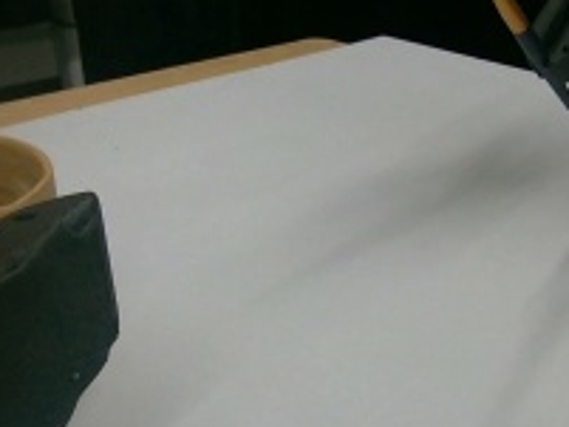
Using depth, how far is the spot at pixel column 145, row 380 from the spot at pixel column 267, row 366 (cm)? They're about 4.4 centimetres apart.
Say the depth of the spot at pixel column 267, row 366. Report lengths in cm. 23.1 centimetres from the camera.
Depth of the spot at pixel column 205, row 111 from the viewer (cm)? That's 48.1 centimetres.
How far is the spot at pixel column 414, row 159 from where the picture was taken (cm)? The camera is 41.3 centimetres from the spot at pixel column 414, row 159.
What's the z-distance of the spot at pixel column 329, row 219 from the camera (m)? 0.336 metres.
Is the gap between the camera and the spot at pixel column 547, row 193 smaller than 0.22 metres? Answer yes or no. No.
